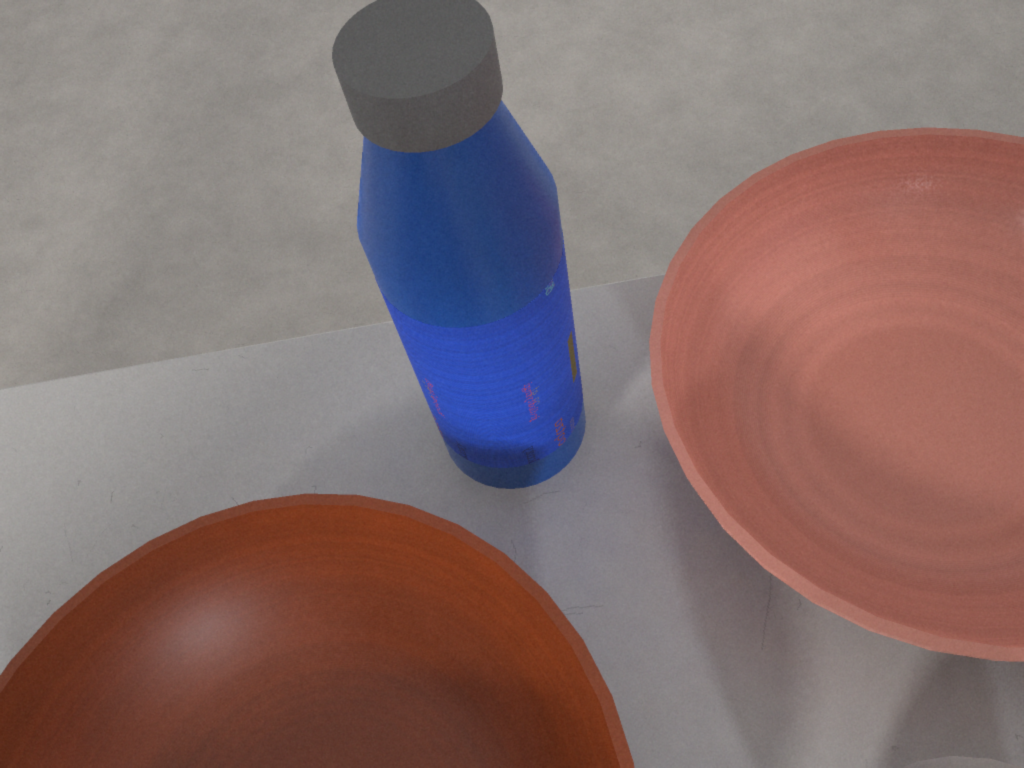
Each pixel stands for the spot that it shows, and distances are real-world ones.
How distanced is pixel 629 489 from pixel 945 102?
1.274 meters

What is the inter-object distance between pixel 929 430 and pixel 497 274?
15.1cm

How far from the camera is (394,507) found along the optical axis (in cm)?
22.9

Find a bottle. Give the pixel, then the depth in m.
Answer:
(464, 237), 0.186 m

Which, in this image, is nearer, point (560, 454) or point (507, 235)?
point (507, 235)

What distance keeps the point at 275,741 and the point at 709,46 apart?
1.400 metres

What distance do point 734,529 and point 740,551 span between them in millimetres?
43

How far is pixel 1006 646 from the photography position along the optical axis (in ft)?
0.685

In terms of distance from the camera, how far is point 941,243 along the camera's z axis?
0.290 metres

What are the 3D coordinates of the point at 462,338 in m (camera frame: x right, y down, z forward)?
(-0.011, -0.010, 0.210)

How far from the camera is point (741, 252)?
0.285m

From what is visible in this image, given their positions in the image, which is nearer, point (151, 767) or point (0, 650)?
point (151, 767)

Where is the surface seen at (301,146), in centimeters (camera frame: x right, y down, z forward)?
(-33.2, -37.4, 144.4)

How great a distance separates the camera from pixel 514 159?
18.5 cm

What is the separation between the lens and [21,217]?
144.4 cm

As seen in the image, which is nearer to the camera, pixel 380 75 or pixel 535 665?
pixel 380 75

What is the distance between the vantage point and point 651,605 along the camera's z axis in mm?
257

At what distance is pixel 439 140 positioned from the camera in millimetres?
169
